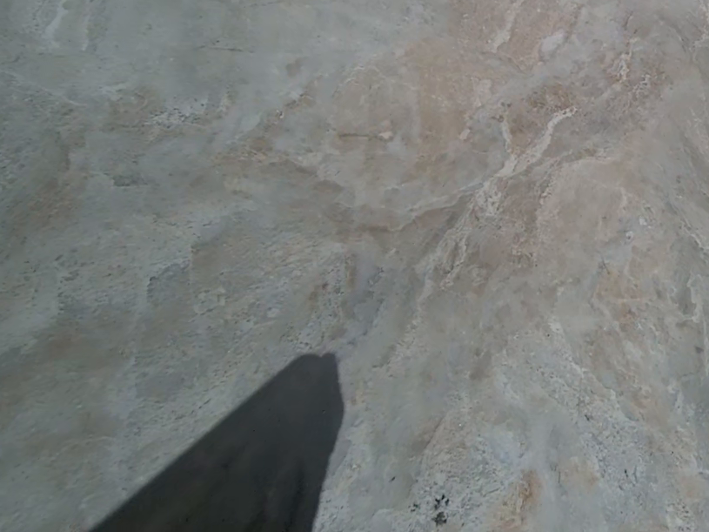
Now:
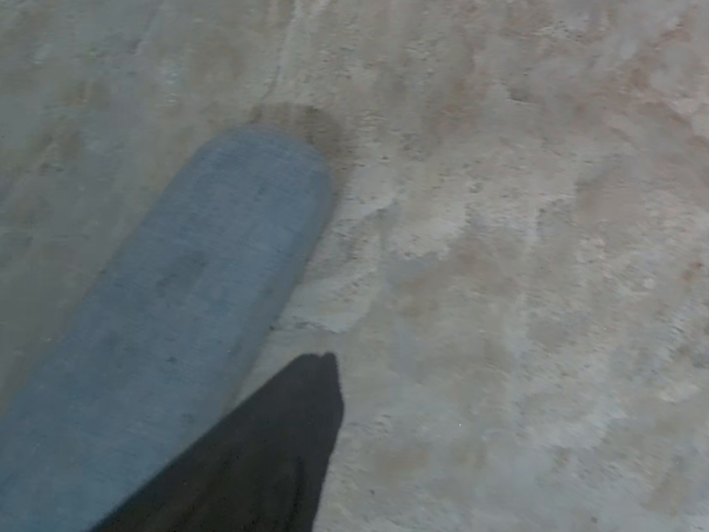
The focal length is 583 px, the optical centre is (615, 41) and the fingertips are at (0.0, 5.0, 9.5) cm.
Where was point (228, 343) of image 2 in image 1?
out of view
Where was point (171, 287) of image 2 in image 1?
out of view
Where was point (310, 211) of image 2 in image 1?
out of view
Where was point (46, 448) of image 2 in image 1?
out of view
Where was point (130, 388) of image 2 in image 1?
out of view
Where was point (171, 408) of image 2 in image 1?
out of view
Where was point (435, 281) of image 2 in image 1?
[16, 376]
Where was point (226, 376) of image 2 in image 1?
out of view
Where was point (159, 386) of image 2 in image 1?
out of view
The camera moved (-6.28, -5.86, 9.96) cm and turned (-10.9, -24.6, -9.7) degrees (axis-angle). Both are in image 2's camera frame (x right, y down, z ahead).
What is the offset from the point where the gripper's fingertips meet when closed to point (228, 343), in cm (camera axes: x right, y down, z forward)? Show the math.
Match in image 1: out of view, so can't triangulate
Estimated depth ≈ 21.4 cm
Right of the camera ≈ -14.2 cm
Down from the camera ≈ 10.3 cm
Offset = (right, down, depth) - fingertips = (-14.2, 10.3, 21.4) - (0.0, 5.0, 9.5) = (-14.2, 5.3, 11.9) cm
Between the fingers? no
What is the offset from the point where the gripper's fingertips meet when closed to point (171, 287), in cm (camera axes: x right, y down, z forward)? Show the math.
Match in image 1: out of view, so can't triangulate
Estimated depth ≈ 21.7 cm
Right of the camera ≈ -16.5 cm
Down from the camera ≈ 8.5 cm
Offset = (right, down, depth) - fingertips = (-16.5, 8.5, 21.7) - (0.0, 5.0, 9.5) = (-16.5, 3.5, 12.2) cm
Between the fingers? no
